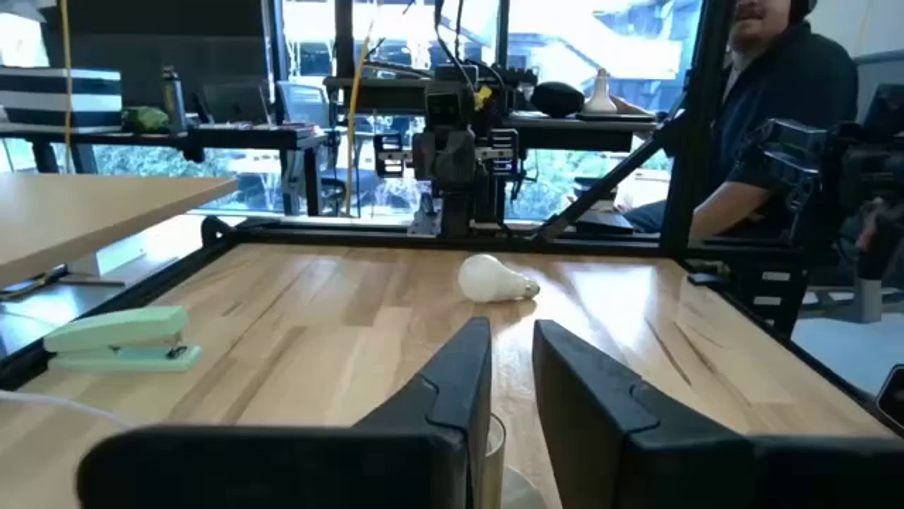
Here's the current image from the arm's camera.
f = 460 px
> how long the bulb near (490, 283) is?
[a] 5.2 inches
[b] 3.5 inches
[b]
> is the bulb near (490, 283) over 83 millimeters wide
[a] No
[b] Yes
[a]
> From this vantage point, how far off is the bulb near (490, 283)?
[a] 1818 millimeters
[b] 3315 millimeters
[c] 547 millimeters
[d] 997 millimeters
[c]
